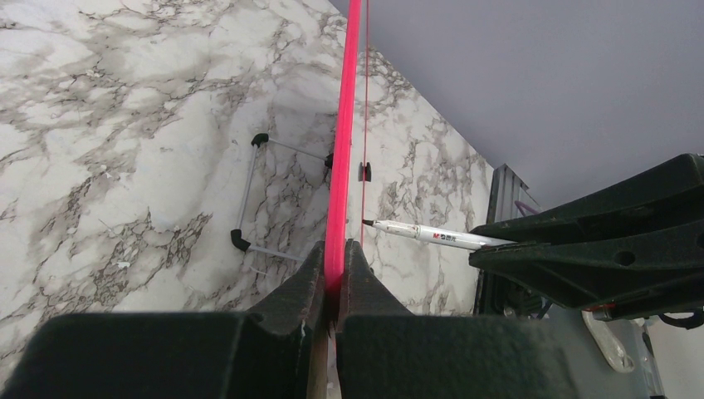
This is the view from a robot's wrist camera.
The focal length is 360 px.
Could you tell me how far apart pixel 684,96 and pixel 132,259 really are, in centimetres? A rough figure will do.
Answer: I get 90 cm.
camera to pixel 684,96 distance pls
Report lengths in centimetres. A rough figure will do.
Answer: The camera is 65 cm from pixel 684,96.
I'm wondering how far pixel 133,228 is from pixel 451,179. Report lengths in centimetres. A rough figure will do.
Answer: approx 54 cm
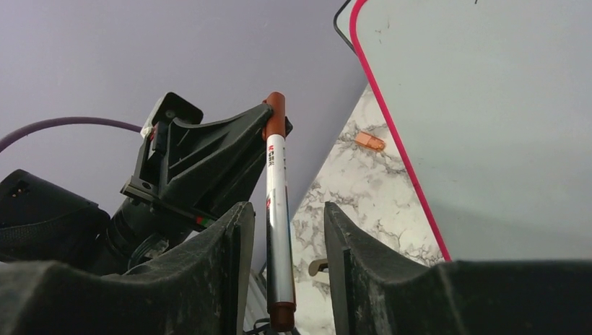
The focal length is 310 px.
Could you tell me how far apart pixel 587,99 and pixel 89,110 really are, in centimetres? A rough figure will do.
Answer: I get 67 cm.
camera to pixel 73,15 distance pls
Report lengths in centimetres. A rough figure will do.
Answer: The camera is 54 cm from pixel 73,15.
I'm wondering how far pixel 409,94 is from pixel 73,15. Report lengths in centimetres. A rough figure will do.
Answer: approx 60 cm
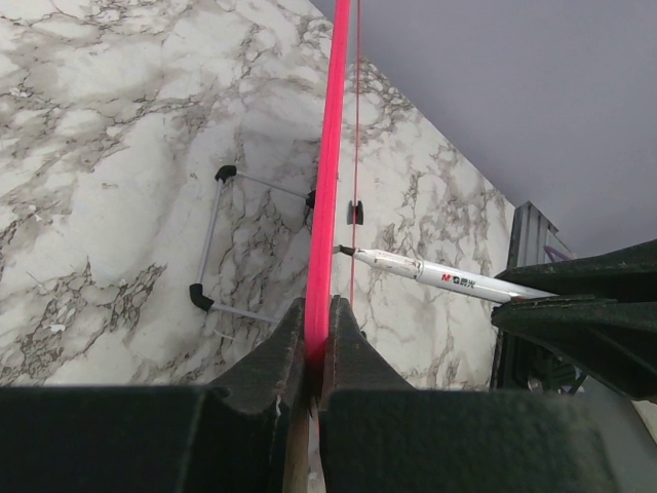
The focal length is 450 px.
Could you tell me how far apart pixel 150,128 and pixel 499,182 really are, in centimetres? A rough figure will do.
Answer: I get 65 cm.
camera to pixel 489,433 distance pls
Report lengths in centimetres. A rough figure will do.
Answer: The camera is 3 cm from pixel 489,433.
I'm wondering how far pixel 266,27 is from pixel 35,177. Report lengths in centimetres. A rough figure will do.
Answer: approx 40 cm
